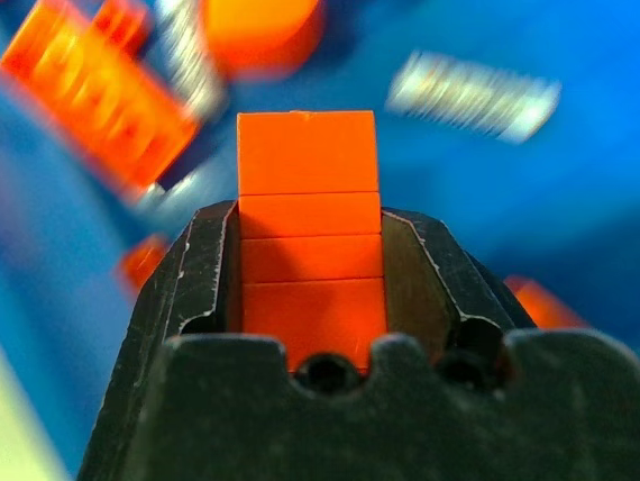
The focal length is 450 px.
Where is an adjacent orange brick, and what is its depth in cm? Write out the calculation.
Position in the image: (294, 152)
Opposite edges: (239, 155), (375, 150)
Size in pixels = √((375 − 239)² + (155 − 150)²) = 136 px
Actual size ≈ 3.3 cm
Distance from the camera = focal length × actual size ÷ size in pixels = 450 × 3.3 ÷ 136 = 10.9 cm
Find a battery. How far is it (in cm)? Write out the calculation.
Position in the image: (503, 105)
Opposite edges: (395, 78), (550, 116)
Size in pixels = √((550 − 395)² + (116 − 78)²) = 160 px
Actual size ≈ 4.9 cm
Distance from the camera = focal length × actual size ÷ size in pixels = 450 × 4.9 ÷ 160 = 13.8 cm
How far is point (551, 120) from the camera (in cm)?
13.5
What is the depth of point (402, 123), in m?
0.132
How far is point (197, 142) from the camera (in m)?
0.139
